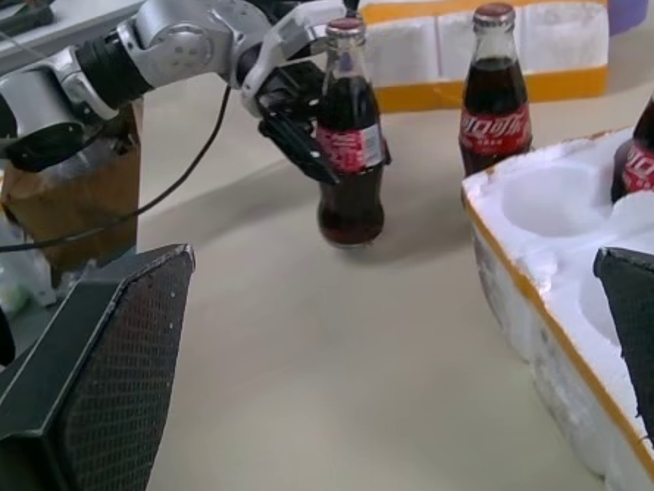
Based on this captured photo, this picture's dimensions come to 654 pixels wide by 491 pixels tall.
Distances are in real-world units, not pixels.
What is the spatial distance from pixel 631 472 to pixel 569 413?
5.8cm

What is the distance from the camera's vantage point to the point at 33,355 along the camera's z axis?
64mm

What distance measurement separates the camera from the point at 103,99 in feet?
1.568

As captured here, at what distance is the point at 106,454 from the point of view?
6.6 cm

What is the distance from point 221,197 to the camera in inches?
23.15

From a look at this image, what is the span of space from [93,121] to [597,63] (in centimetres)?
48.2

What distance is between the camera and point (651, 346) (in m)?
0.088

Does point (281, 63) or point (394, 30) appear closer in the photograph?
point (281, 63)

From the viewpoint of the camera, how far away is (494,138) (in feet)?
1.433

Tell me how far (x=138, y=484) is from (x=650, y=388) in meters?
0.074

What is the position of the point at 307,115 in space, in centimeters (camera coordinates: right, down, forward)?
(-1.4, -10.3, 45.5)

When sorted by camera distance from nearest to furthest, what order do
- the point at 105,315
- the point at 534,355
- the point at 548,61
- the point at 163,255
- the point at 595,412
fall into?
the point at 105,315
the point at 163,255
the point at 595,412
the point at 534,355
the point at 548,61

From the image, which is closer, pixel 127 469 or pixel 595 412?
pixel 127 469

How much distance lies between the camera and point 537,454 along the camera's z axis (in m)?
0.345

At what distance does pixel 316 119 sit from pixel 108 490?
38.9 cm

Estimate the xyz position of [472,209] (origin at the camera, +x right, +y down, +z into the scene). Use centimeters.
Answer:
(9.5, -2.4, 38.1)

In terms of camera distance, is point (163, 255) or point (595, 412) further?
point (595, 412)

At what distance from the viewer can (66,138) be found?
47.8 cm

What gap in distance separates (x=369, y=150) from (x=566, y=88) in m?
0.282

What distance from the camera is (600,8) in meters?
0.551

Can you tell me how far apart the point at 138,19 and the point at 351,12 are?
17.3 cm

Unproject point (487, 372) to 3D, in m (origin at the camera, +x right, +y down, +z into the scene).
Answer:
(0.106, 0.084, 0.390)

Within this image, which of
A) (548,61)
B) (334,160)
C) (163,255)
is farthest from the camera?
(548,61)
